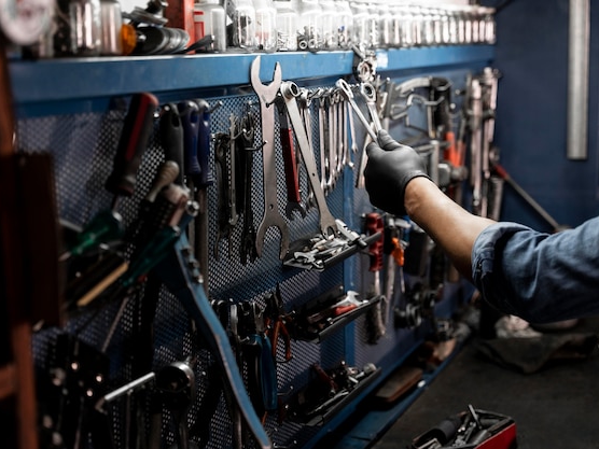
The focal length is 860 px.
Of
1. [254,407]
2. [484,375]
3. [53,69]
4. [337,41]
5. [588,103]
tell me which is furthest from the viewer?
[588,103]

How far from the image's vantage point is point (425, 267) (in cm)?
341

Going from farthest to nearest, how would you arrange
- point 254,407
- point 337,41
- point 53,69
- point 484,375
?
point 484,375, point 337,41, point 254,407, point 53,69

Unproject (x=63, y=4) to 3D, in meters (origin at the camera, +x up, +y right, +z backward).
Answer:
(0.41, -0.44, -1.60)

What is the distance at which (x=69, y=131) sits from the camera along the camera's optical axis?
1.63 meters

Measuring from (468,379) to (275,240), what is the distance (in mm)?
1367

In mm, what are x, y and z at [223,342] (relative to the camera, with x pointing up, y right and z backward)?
(-243, -155, -1757)

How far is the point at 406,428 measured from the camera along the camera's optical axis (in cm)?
296

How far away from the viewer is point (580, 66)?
4.26 m

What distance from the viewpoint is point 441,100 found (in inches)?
138

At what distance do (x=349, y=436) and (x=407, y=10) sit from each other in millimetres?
1590

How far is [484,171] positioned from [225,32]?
8.10ft

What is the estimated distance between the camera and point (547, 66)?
4402 millimetres

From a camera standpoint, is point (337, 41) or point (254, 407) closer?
point (254, 407)

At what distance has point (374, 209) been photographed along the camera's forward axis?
307cm

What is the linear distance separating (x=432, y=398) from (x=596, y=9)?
231cm

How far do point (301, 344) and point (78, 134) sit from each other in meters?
1.17

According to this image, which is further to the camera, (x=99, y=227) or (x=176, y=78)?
(x=176, y=78)

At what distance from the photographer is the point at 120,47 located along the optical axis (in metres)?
1.73

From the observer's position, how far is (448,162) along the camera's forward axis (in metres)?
3.68

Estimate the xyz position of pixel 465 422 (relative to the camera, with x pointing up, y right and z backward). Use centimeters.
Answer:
(-63, 53, -276)

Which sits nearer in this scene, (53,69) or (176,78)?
(53,69)

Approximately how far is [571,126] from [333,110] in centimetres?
210
